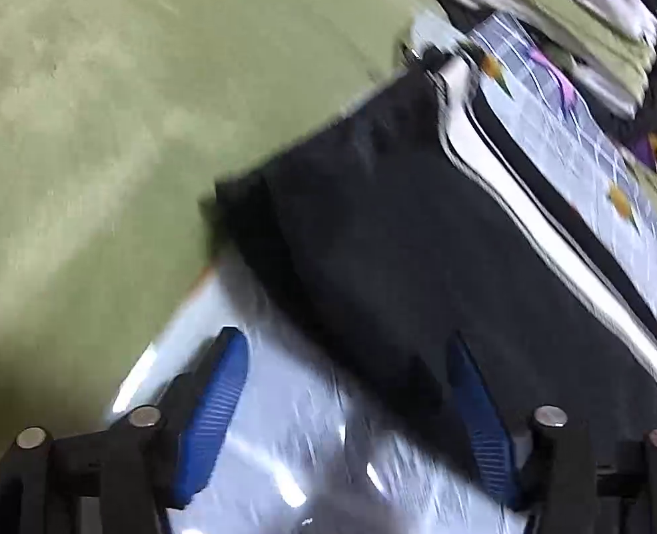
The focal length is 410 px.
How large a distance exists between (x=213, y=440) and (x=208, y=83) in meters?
0.150

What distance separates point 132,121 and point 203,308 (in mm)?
76

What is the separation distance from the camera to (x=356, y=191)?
15.3 centimetres

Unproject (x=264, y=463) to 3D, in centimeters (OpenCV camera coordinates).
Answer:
(-1.8, 5.4, 10.3)

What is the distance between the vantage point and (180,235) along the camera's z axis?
12.5 cm

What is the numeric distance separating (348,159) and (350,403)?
92mm

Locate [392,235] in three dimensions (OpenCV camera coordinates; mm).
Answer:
(24, -12, 152)

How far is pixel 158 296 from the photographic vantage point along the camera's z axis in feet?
0.366

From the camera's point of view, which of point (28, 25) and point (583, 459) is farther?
point (28, 25)

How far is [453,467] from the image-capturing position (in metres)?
0.132

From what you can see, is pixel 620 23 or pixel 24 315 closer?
pixel 24 315

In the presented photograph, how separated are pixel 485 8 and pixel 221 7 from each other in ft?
1.456

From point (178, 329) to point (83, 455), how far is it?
1.91 inches

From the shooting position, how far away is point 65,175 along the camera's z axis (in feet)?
0.356

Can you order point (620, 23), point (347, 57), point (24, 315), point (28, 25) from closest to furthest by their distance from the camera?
point (24, 315), point (28, 25), point (347, 57), point (620, 23)

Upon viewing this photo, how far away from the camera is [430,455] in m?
0.130

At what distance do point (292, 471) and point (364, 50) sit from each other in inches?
10.37

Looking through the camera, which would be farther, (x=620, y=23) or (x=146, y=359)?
(x=620, y=23)

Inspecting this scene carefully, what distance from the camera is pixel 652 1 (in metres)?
0.377

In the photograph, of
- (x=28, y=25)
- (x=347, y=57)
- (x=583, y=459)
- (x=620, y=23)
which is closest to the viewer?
(x=583, y=459)

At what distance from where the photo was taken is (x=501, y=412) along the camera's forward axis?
78mm

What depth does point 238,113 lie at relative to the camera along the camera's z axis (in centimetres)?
16.8

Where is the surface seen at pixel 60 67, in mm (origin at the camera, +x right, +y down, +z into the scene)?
(-107, -75, 121)
